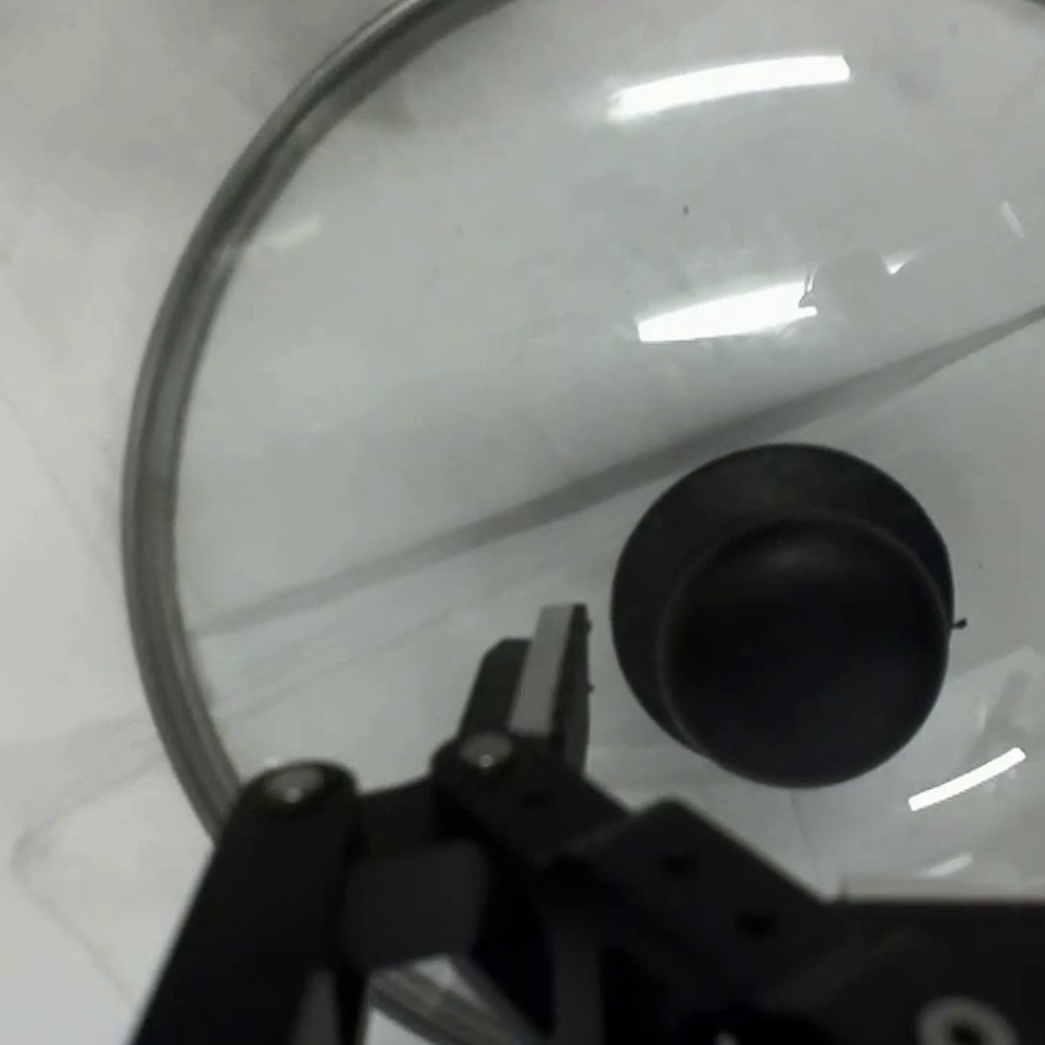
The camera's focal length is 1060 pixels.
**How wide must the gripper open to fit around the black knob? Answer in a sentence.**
The width across the black knob works out to 5.9 cm.

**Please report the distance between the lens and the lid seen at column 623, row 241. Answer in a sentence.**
Looking through the camera, the lid seen at column 623, row 241 is about 20.8 cm away.

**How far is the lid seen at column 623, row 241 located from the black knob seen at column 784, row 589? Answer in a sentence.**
distance from the lid seen at column 623, row 241 to the black knob seen at column 784, row 589 is roughly 8.1 cm

